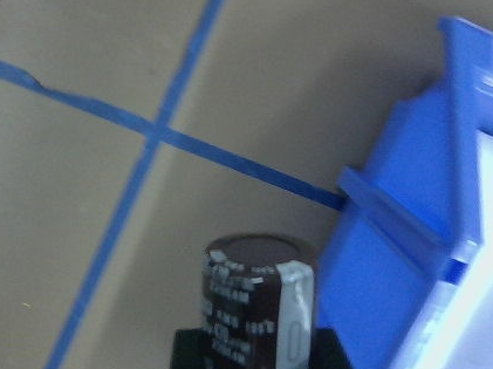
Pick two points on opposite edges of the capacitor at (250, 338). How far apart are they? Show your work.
Physical size ≈ 2.9 cm
Opposite edges: (202, 337), (310, 340)
Apparent size = √((310 - 202)² + (340 - 337)²) = 108 px
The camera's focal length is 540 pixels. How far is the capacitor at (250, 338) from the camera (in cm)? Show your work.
Depth = focal length · physical size / apparent size = 540 · 2.9 / 108 = 14.5 cm
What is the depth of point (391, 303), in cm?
29.4
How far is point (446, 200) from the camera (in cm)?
27.6
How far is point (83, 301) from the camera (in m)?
0.368
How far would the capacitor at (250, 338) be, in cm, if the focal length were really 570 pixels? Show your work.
Depth = focal length · physical size / apparent size = 570 · 2.9 / 108 = 15.3 cm
